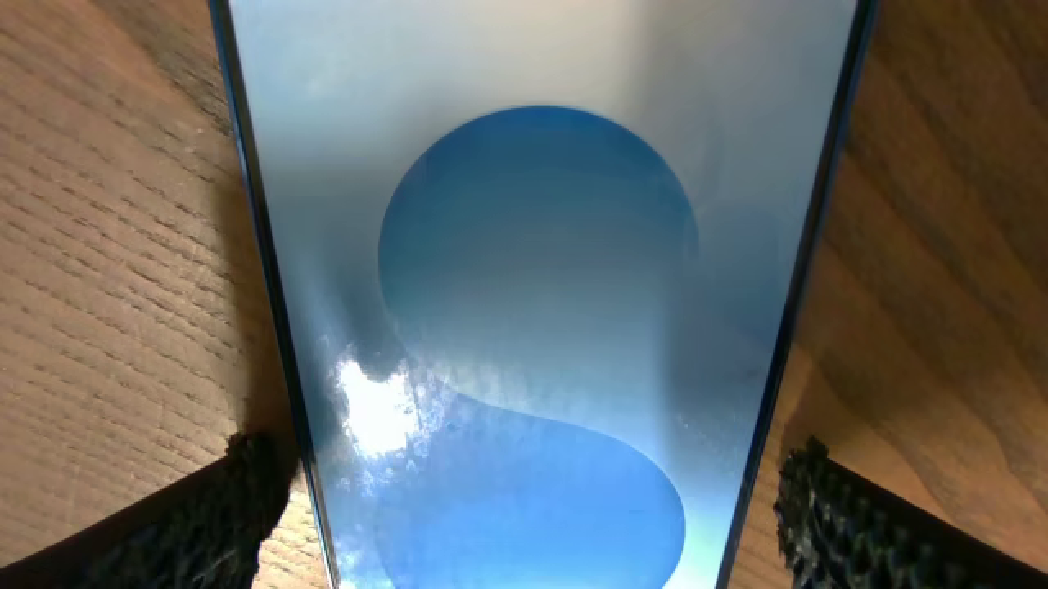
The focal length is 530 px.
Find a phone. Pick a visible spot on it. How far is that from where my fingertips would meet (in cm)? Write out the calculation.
Where the fingertips would meet: at (521, 483), depth ≈ 9.5 cm
Phone: at (541, 164), depth ≈ 7.1 cm
Ahead = object depth - fingertip depth = 7.1 - 9.5 = -2.4 cm
Right of the fingertips ≈ 0.3 cm
Down from the fingertips ≈ -5.1 cm
Total distance = √(ahead² + right² + down²) = √((-2.4)² + 0.3² + (-5.1)²) = 5.6 cm
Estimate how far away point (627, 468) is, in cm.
9.5
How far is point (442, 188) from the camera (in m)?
0.072
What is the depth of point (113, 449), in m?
0.092
